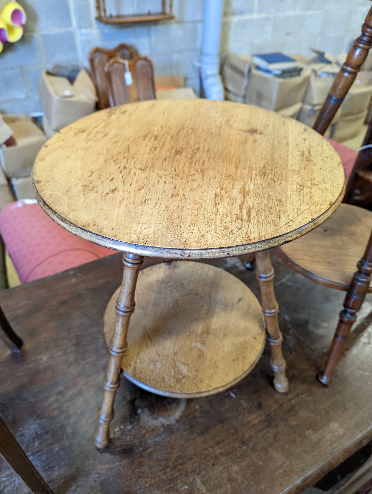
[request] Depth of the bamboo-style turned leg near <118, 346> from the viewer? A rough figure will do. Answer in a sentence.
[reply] The bamboo-style turned leg near <118, 346> sits 3 ft from the camera.
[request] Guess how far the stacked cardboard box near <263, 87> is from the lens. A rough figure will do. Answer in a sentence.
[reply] Along the camera's viewing axis, the stacked cardboard box near <263, 87> is 7 ft out.
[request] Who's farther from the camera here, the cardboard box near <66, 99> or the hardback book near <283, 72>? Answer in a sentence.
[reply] Looking at the cardboard box near <66, 99> and the hardback book near <283, 72>, the one further back is the hardback book.
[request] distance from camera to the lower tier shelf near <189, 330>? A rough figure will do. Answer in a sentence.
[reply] Seen from the camera, the lower tier shelf near <189, 330> lies at a depth of 3 ft.
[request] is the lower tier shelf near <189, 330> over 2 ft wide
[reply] No.
